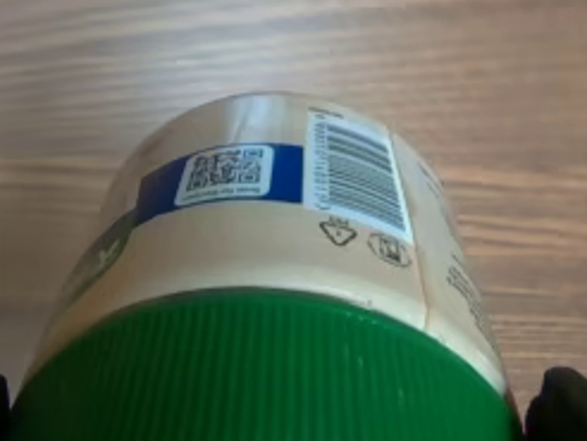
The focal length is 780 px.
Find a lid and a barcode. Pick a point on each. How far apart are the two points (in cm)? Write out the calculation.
Lid: at (256, 425), depth ≈ 6.9 cm
Barcode: at (356, 189), depth ≈ 10.5 cm
Difference across the image ≈ 2.3 cm
Depth difference = 10.5 − 6.9 = 3.6 cm
Straight-line distance = √(difference across the image² + depth difference²) = √(2.3² + 3.6²) = 4.3 cm
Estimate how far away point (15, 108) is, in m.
0.401
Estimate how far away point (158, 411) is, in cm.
7.2
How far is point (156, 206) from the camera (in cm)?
10.1
